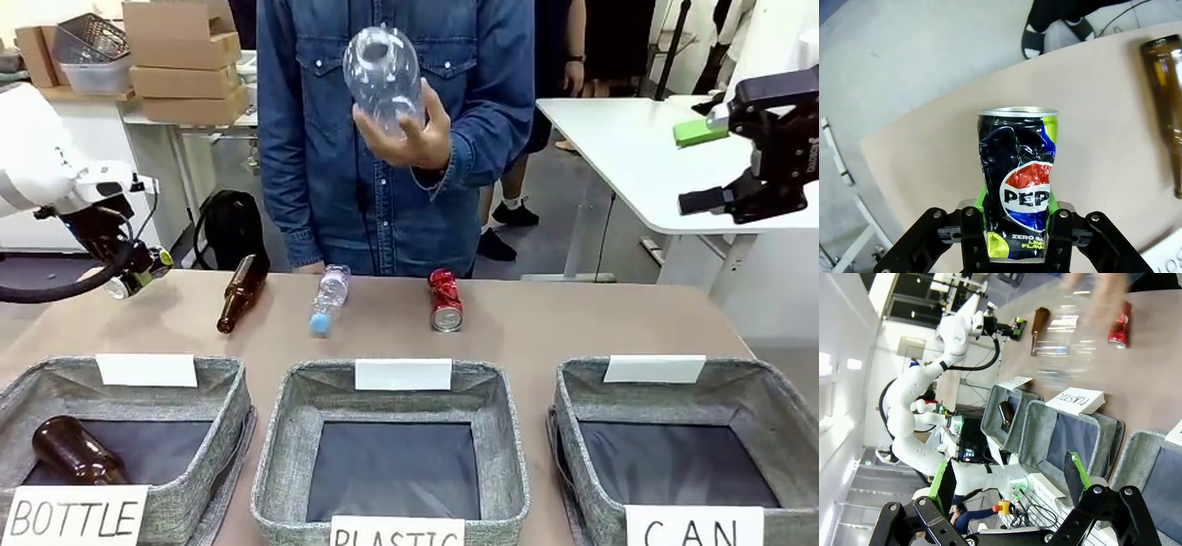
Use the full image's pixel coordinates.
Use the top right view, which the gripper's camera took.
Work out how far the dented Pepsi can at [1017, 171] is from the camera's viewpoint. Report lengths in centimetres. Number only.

11.6

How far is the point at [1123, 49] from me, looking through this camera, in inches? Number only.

6.9

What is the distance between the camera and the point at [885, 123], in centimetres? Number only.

107.4

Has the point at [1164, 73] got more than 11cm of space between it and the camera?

yes

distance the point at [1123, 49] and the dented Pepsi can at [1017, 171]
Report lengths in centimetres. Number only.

17.5

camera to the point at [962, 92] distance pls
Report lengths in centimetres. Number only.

18.3

